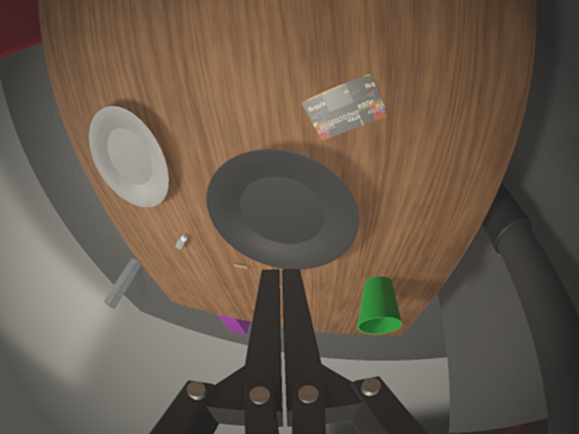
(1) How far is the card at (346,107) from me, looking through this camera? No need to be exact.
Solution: roughly 9 in
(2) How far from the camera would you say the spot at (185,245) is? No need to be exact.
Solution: roughly 19 in
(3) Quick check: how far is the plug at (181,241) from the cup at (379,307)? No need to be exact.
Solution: roughly 16 in
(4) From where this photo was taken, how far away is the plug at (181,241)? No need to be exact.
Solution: roughly 18 in
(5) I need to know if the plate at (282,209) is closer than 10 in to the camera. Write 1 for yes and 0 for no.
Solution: 0
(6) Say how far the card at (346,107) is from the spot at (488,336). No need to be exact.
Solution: roughly 24 in
